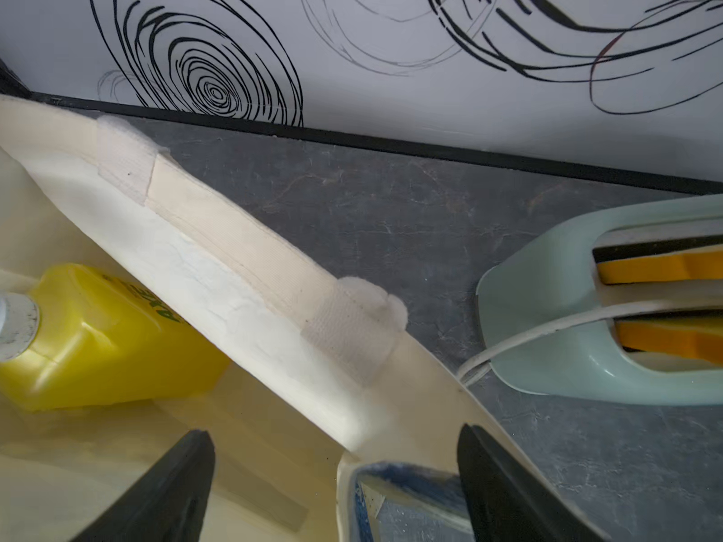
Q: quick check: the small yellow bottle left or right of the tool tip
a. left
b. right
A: a
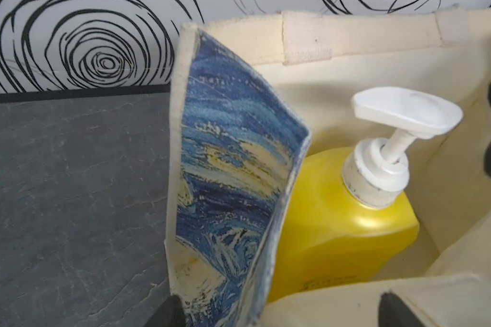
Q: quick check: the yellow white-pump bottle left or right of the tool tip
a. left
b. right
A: b
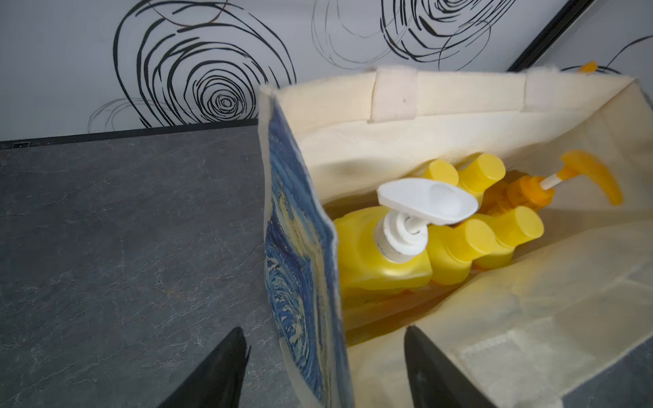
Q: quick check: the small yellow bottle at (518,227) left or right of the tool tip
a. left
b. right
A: b
